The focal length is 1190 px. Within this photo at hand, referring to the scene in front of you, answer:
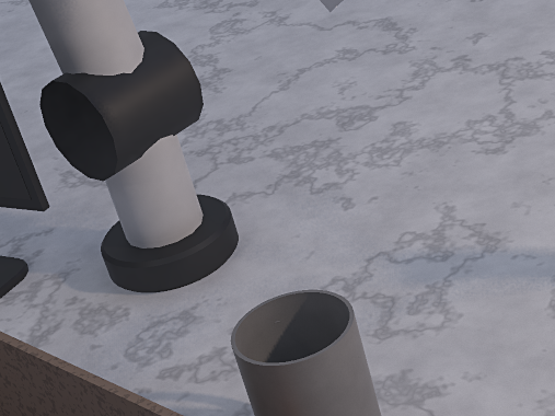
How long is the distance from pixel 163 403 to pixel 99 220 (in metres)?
0.366

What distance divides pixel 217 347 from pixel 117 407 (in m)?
0.320

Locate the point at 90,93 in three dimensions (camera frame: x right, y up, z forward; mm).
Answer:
(-160, 98, 1032)

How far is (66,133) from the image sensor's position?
3.556 feet

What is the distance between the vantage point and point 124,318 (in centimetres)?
110.0

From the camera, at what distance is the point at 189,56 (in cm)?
166.8

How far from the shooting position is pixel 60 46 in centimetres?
104.7

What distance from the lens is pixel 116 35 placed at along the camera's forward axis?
1047mm

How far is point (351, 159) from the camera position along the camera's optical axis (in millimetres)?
1266

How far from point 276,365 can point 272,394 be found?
0.027 m

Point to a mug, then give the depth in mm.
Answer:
[315, 391], 786 mm

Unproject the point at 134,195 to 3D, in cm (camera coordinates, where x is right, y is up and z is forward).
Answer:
(-13.2, 1.1, 110.3)

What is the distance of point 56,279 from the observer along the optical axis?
1.197 m

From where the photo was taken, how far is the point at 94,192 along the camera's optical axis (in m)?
1.355
